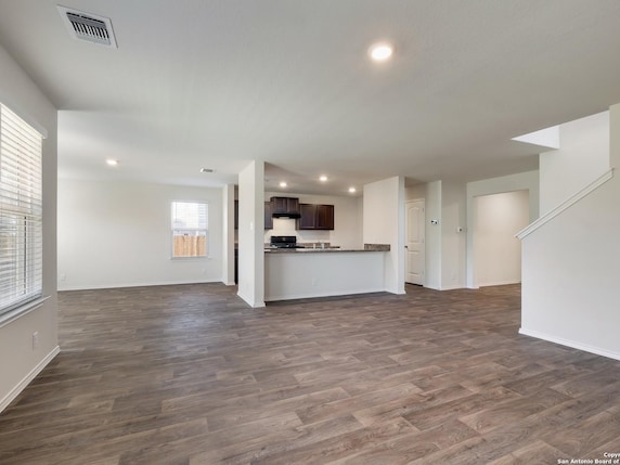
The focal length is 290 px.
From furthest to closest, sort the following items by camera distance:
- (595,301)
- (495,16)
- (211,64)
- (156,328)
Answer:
(156,328), (595,301), (211,64), (495,16)

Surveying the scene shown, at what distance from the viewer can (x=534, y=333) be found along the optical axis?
364 centimetres

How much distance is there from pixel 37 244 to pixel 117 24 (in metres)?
2.05

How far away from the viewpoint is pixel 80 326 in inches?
152

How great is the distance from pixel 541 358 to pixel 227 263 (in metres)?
6.21

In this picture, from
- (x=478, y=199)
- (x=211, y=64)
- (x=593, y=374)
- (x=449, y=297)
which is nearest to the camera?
(x=211, y=64)

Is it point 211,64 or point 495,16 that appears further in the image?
point 211,64

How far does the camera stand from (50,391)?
2.24 meters

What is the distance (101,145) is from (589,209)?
239 inches

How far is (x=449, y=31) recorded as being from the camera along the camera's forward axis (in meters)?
1.83

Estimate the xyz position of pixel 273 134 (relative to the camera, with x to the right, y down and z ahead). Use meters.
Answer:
(-0.46, -1.22, 3.65)

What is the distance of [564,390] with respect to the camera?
2356 millimetres

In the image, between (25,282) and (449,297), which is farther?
(449,297)

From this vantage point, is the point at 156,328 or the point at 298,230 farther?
the point at 298,230

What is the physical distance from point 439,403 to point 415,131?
113 inches

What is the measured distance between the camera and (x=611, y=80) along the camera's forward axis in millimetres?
2465

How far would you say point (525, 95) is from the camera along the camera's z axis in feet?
8.77

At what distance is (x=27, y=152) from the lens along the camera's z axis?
2358 mm

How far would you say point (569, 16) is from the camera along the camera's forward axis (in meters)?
1.73

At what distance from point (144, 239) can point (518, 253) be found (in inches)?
374

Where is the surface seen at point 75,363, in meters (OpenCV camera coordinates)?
(-2.25, 1.25, 2.74)

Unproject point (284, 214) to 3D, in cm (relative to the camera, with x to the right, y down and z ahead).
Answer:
(-72, -52, 815)

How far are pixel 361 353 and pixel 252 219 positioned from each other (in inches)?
115
